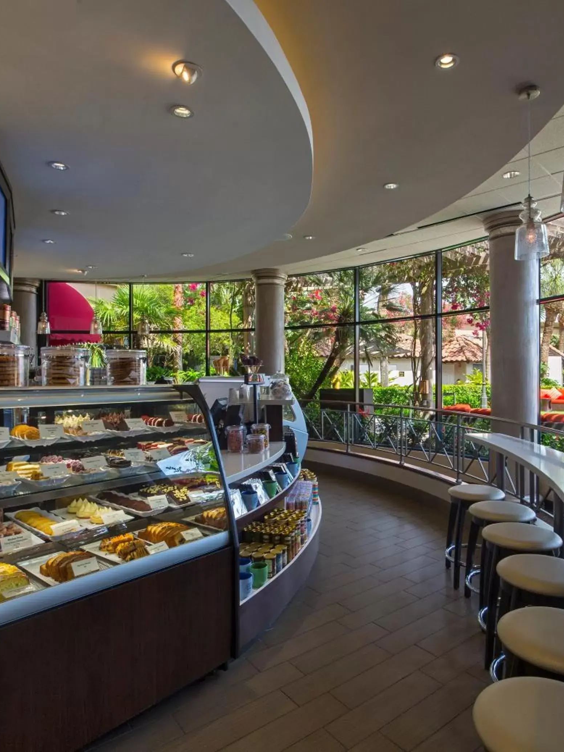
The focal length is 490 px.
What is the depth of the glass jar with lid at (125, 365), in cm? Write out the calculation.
Edges: (106, 367), (146, 367)
Real size ≈ 20.5 cm
Apparent size = 146 − 106 = 40 px
Distance from the camera = focal length × real size / apparent size = 490 × 20.5 / 40 = 251.1 cm
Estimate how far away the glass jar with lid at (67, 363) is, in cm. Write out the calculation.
Edges: (41, 363), (88, 363)
Real size ≈ 22.2 cm
Apparent size = 88 − 41 = 47 px
Distance from the camera = focal length × real size / apparent size = 490 × 22.2 / 47 = 231.4 cm
